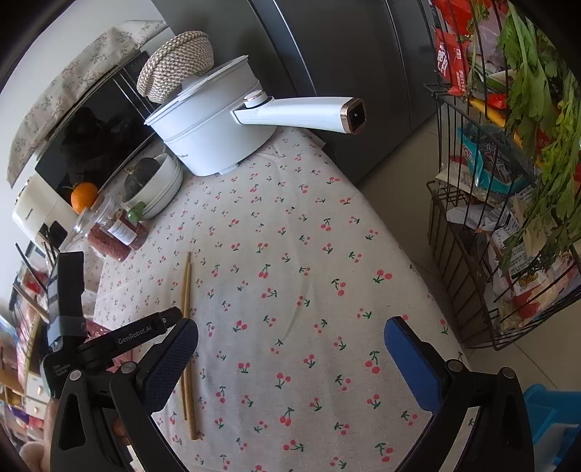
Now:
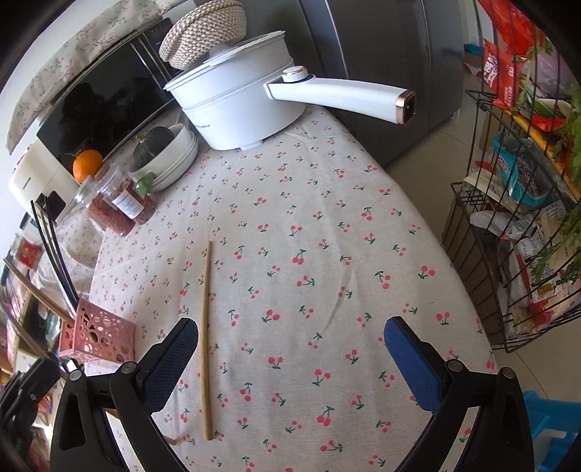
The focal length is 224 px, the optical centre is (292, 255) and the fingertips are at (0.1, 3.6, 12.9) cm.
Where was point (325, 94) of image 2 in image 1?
[281, 114]
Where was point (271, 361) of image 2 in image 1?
[240, 366]
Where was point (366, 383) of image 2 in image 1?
[322, 386]
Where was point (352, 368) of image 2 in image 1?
[310, 372]
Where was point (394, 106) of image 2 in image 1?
[339, 117]
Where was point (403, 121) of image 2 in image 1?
[351, 130]
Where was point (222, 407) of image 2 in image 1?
[202, 409]
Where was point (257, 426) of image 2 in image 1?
[231, 426]
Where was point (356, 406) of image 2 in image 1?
[314, 408]
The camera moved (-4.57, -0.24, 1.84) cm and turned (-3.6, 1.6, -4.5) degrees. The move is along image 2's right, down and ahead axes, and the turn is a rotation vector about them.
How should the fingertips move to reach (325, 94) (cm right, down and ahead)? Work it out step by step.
Same point in image 1: (281, 114)
Lens distortion: too large to triangulate
Depth ≈ 21.1 cm
Right of the camera ≈ 3.9 cm
Down from the camera ≈ -18.9 cm
From the fingertips = (right, down, depth) − fingertips = (3.9, -18.9, 21.1) − (0.1, 3.6, 12.9) = (3.8, -22.5, 8.2) cm
Between the fingers? no
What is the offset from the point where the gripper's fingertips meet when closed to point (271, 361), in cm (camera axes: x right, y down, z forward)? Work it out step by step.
Same point in image 1: (240, 366)
Lens distortion: too large to triangulate
Depth ≈ 18.4 cm
Right of the camera ≈ -1.8 cm
Down from the camera ≈ 9.5 cm
From the fingertips = (right, down, depth) − fingertips = (-1.8, 9.5, 18.4) − (0.1, 3.6, 12.9) = (-1.9, 5.9, 5.5) cm
Between the fingers? no
